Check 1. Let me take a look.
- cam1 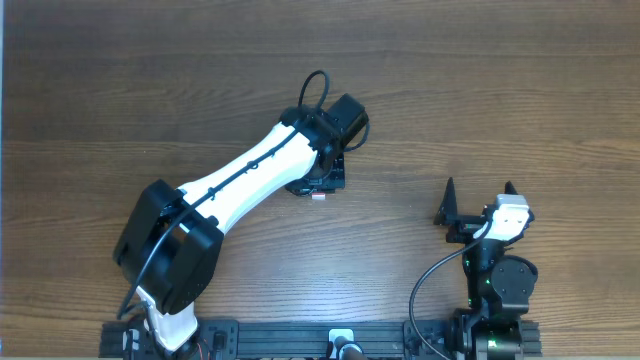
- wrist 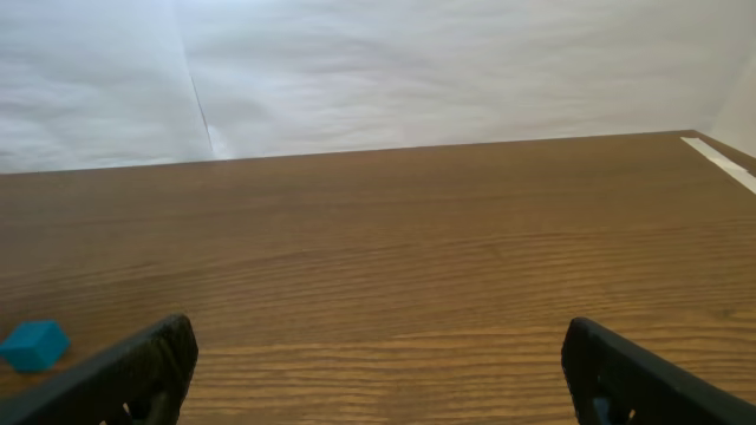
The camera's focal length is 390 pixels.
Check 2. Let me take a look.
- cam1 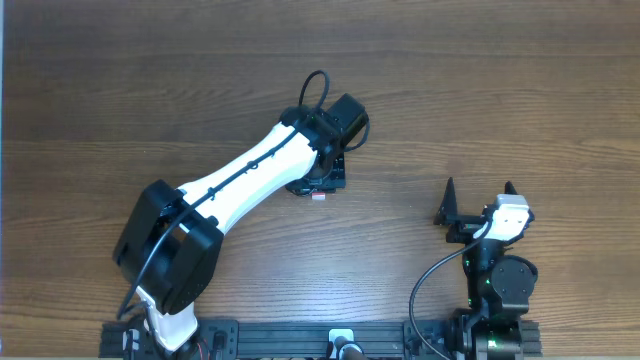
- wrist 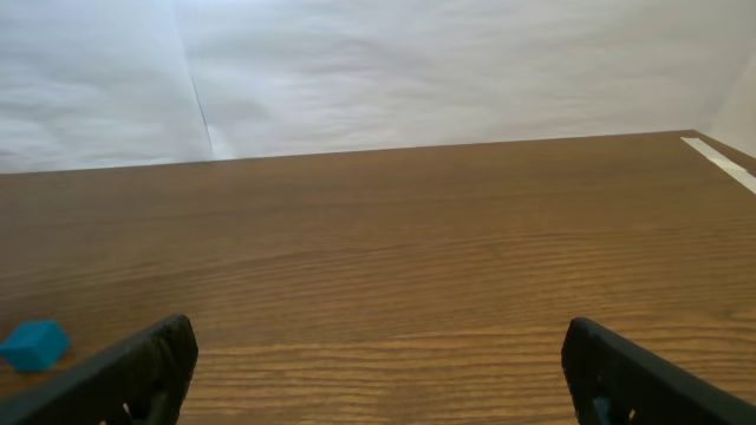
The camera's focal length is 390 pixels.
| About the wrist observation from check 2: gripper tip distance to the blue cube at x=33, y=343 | 32.9 cm. |
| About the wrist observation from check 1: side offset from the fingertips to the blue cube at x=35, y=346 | Left: 26.1 cm. |
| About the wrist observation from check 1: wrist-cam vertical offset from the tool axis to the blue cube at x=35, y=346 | Down: 15.0 cm. |
